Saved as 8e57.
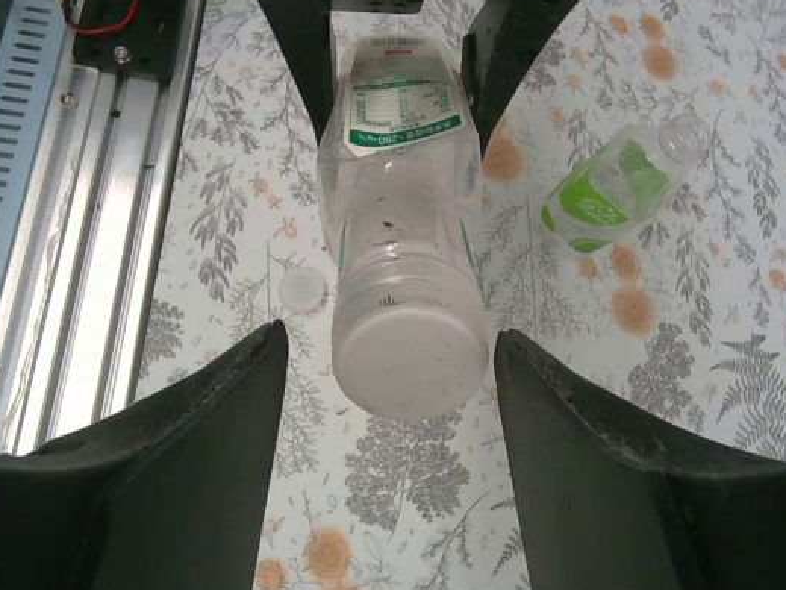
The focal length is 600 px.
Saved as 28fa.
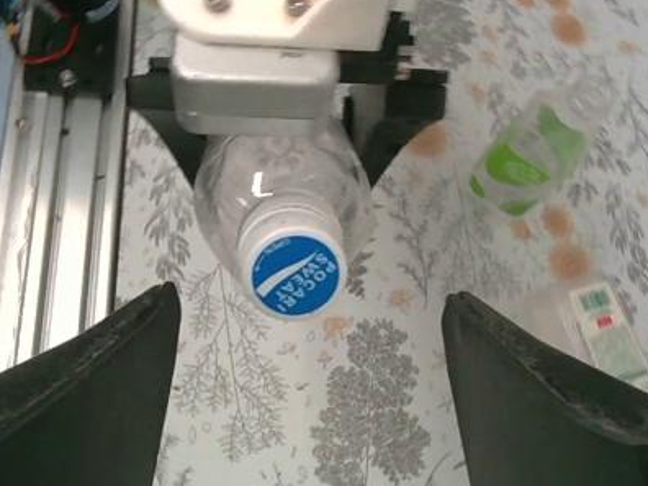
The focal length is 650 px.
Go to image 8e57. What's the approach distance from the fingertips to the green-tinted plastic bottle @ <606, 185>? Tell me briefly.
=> About 22.0 centimeters along the axis.
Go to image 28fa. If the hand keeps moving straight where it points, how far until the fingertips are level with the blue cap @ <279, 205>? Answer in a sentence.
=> The blue cap @ <279, 205> is 4.5 centimeters ahead.
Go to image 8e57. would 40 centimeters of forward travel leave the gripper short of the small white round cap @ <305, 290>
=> No.
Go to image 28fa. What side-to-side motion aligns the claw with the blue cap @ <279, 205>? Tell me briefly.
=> About 1.0 centimeters to the left, I think.
